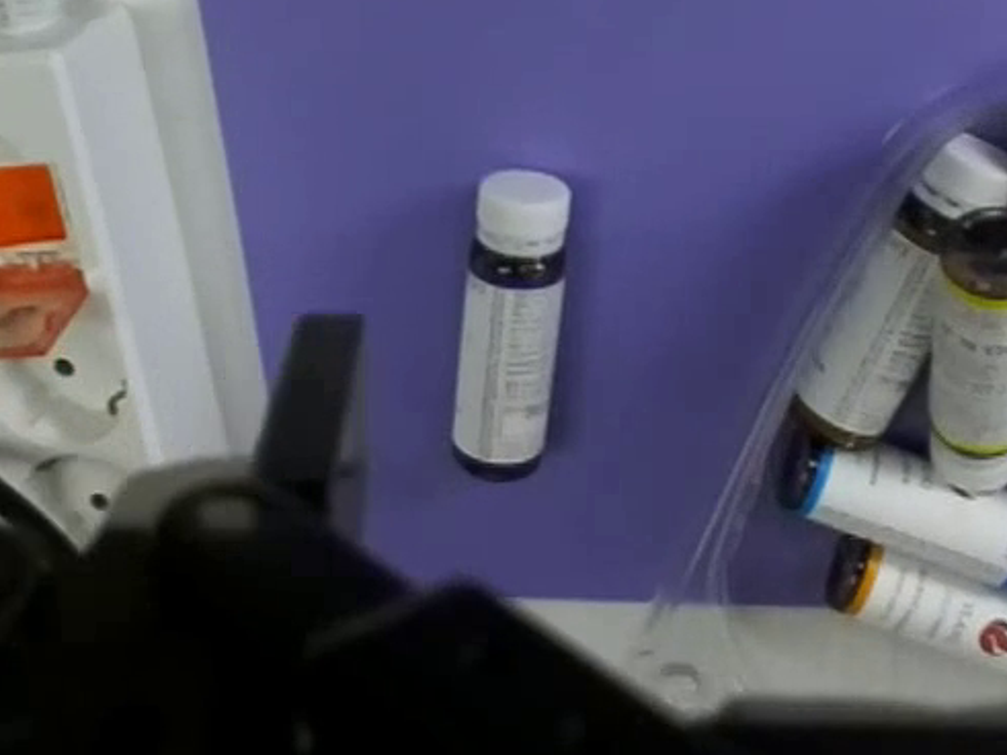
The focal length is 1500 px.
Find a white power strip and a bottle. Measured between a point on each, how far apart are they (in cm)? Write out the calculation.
White power strip: pixel (27, 120), depth ~ 34.8 cm
Bottle: pixel (874, 335), depth ~ 34.6 cm
Difference in the image plane ~ 20.2 cm
Depth difference = 34.8 - 34.6 = 0.2 cm
Distance = sqrt(difference in the image plane**2 + depth difference**2) = sqrt(20.2**2 + 0.2**2) = 20.2 cm
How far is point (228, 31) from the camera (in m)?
0.372
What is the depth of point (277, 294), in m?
0.400
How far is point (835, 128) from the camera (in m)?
0.354
